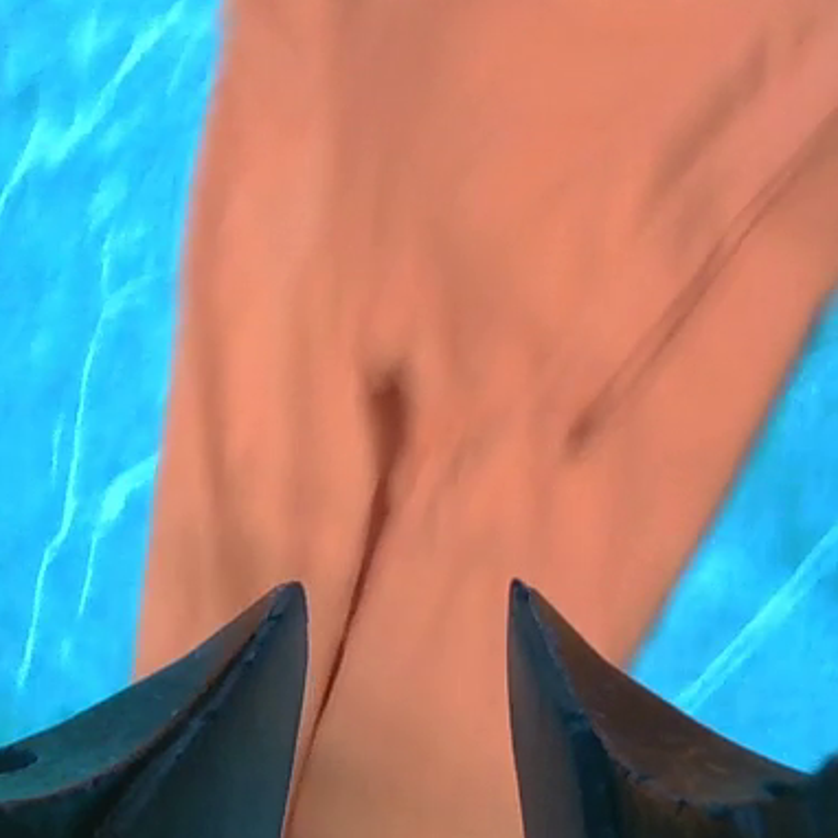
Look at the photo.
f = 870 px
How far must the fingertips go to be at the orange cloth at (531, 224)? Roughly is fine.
7 in
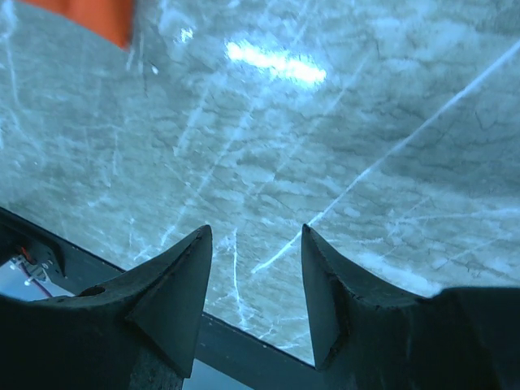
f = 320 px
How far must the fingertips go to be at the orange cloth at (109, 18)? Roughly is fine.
6 in
